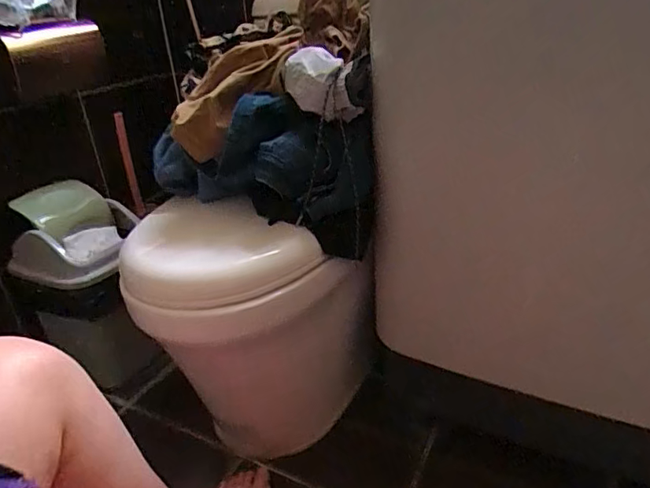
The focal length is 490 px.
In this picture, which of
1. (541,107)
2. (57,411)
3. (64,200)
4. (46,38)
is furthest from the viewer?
(64,200)

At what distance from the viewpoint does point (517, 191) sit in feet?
2.40

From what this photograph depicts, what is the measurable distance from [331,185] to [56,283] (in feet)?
2.04

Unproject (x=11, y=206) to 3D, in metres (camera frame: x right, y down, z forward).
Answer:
(-0.648, -0.077, 1.006)

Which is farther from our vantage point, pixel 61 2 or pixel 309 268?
pixel 61 2

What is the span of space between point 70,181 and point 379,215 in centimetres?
75.3

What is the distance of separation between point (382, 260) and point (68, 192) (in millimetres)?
717

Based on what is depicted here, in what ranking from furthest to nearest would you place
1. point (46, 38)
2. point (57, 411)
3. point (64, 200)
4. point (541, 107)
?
point (64, 200), point (46, 38), point (541, 107), point (57, 411)

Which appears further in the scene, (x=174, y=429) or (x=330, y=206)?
(x=174, y=429)

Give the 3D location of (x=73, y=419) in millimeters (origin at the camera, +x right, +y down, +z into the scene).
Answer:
(-263, 184, 509)

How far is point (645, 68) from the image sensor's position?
22.19 inches

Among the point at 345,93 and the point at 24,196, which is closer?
the point at 345,93

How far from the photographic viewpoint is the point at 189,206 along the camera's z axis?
793 millimetres

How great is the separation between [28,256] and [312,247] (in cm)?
66.1

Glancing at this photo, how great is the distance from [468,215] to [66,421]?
0.60m

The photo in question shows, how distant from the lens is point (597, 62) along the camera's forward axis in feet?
1.85

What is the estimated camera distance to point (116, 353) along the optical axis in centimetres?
103.2

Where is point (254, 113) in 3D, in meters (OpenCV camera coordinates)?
(-0.094, -0.173, 0.649)

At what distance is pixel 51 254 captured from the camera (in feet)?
3.27

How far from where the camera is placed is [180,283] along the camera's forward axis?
0.65 m

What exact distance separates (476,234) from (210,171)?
0.43m

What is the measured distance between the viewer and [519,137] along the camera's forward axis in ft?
2.25

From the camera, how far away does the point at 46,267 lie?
1.00 metres
